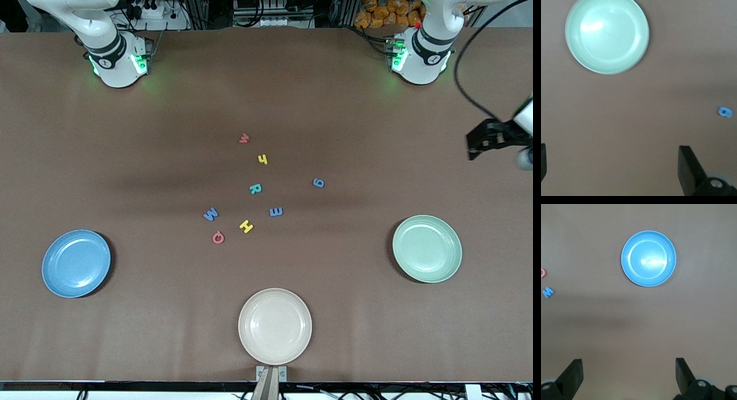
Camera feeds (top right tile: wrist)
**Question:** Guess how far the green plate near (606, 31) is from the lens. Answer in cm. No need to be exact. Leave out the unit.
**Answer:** 57

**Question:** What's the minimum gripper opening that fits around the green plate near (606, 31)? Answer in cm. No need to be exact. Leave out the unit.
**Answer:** 21

